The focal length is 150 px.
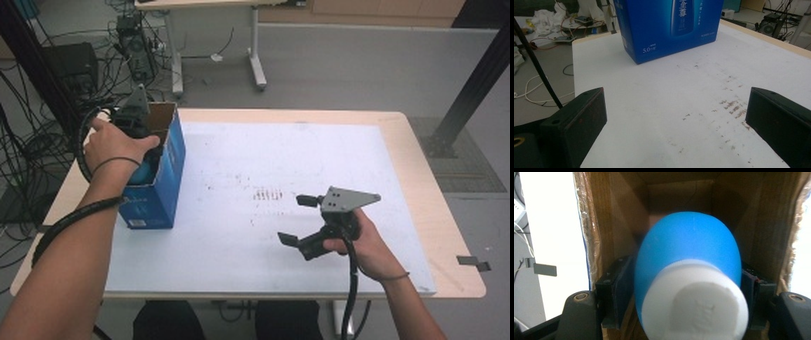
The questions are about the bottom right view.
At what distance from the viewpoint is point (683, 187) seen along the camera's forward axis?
0.702ft

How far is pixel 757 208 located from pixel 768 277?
0.156ft

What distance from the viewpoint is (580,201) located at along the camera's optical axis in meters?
0.068

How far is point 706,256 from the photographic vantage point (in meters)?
0.071

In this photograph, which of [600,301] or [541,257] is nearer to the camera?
[600,301]

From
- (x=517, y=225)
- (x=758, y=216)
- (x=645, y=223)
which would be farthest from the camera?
(x=517, y=225)

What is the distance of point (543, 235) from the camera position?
263 millimetres

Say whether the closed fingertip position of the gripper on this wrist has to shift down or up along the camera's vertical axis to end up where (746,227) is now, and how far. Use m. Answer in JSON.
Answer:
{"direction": "up", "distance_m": 0.025}

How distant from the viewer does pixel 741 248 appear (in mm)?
96

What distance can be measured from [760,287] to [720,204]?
13.1 centimetres

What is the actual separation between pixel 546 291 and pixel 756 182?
1.196 feet

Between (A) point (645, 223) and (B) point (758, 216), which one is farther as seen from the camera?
(A) point (645, 223)

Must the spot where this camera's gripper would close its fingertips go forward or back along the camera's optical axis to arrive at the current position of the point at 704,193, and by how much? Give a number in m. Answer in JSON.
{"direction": "forward", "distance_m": 0.100}

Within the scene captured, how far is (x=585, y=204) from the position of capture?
2.72 inches

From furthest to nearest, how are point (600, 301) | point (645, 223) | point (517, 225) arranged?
point (517, 225) → point (645, 223) → point (600, 301)

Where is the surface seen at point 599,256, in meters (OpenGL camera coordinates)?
(-0.032, 0.000, -0.076)

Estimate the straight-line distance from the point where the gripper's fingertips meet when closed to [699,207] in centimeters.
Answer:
13.9

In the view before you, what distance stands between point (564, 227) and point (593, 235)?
22.6 cm

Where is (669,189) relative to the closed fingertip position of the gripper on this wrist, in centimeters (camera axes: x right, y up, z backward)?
(0.1, 10.3, -10.3)

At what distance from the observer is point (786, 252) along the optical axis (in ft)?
0.210

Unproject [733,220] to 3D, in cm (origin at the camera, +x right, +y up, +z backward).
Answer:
(5.5, 2.8, -11.8)

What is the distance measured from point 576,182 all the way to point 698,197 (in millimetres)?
182

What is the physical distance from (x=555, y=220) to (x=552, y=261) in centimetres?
7.5

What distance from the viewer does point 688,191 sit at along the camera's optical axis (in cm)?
21.5

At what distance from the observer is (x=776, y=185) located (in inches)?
2.99

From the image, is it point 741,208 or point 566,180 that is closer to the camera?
point 741,208

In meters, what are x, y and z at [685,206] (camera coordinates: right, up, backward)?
(0.034, 0.073, -0.221)
